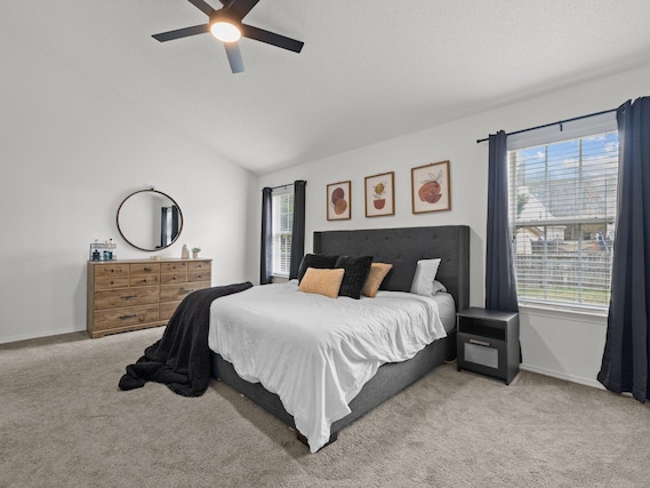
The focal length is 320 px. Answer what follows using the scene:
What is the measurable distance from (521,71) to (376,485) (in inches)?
125

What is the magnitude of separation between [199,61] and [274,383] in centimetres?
331

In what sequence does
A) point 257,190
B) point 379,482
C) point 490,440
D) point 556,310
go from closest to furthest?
point 379,482 < point 490,440 < point 556,310 < point 257,190

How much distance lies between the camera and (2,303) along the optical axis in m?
3.49

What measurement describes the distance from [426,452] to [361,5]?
3.01 m

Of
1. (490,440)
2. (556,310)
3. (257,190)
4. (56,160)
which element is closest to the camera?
(490,440)

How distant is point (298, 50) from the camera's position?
238 cm

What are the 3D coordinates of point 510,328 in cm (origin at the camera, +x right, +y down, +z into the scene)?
(155, 71, 274)

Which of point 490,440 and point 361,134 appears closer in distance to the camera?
point 490,440

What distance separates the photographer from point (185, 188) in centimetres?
503

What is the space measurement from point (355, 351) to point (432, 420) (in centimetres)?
76

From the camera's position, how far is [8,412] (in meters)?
2.05

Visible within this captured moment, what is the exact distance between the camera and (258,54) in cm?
308

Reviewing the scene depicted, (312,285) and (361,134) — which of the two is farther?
(361,134)

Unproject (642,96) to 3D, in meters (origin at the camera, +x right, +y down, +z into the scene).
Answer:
(2.39, -1.11, 2.51)

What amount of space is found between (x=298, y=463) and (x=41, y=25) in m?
4.86

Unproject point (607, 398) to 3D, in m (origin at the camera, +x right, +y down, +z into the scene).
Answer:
(2.11, 1.16, 2.49)

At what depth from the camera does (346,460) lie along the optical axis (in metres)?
1.70

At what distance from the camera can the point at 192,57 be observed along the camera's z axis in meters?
3.31

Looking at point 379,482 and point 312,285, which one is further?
point 312,285

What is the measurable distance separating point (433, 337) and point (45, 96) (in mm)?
5196

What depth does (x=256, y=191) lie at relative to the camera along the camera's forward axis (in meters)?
6.00

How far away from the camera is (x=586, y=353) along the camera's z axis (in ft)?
9.04
